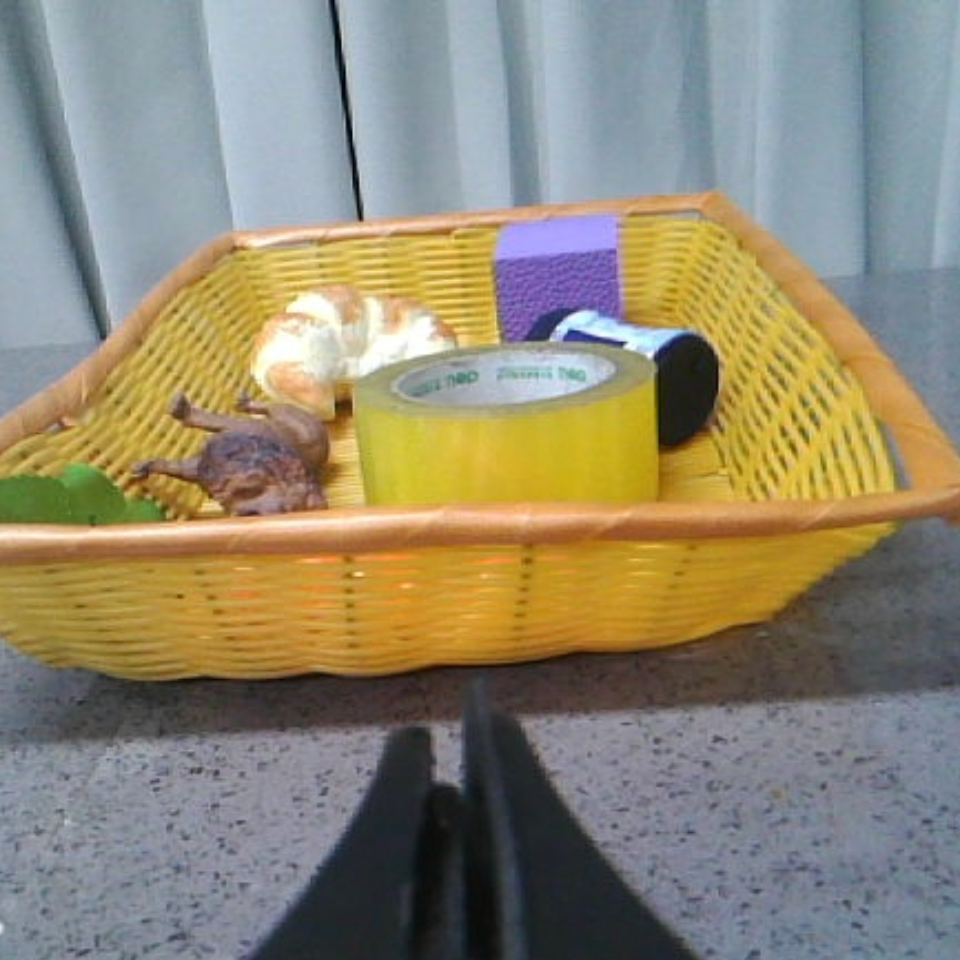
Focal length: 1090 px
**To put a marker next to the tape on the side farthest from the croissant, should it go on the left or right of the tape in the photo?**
Right.

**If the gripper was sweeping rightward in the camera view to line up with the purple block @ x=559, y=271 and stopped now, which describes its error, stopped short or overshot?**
Stopped short.

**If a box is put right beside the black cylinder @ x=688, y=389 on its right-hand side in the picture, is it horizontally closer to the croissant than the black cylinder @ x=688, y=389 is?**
No.

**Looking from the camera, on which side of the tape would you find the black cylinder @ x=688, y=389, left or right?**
Right.

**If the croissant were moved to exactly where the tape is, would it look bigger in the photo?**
Yes.

